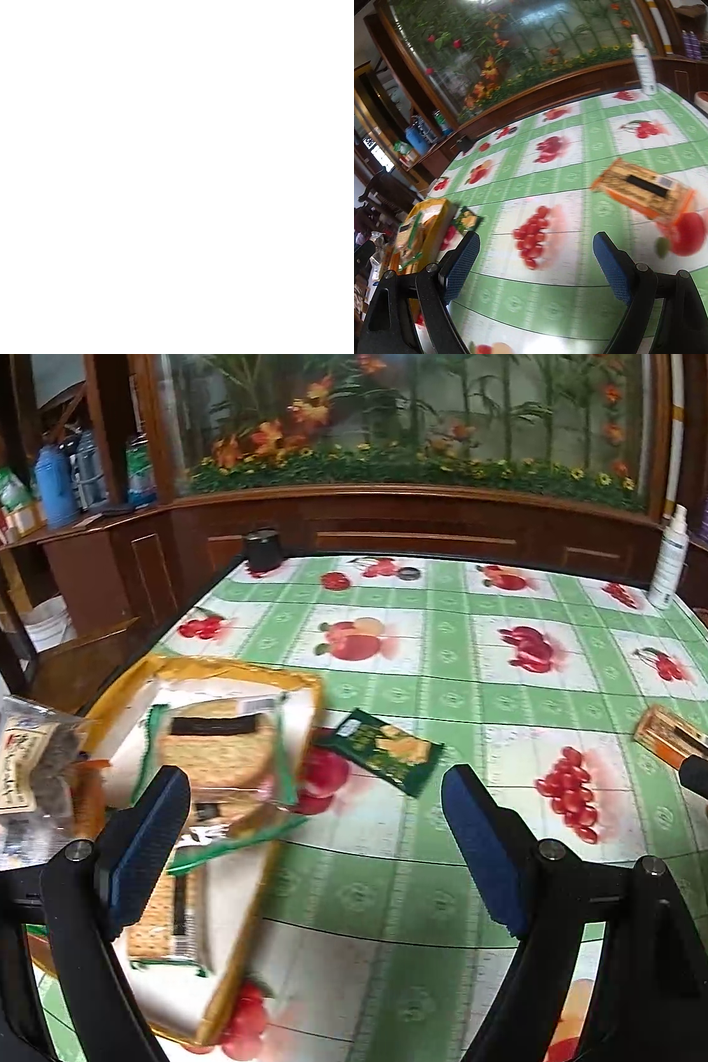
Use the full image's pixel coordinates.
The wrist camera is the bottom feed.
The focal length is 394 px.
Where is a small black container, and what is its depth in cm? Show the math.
Pixel: (264, 550)
Opposite edges: (244, 557), (281, 543)
Apparent size = sqrt((281 - 244)^2 + (557 - 543)^2) = 40 px
Actual size: about 6.3 cm
Distance = focal length * actual size / apparent size = 394 * 6.3 / 40 = 62.1 cm
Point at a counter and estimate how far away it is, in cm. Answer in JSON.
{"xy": [460, 678], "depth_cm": 36.4}
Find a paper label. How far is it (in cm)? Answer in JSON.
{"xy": [29, 762], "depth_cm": 16.3}
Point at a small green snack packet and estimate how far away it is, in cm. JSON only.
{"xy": [387, 749], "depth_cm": 29.4}
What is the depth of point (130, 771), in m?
0.301
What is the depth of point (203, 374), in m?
1.038
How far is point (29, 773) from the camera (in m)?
0.160
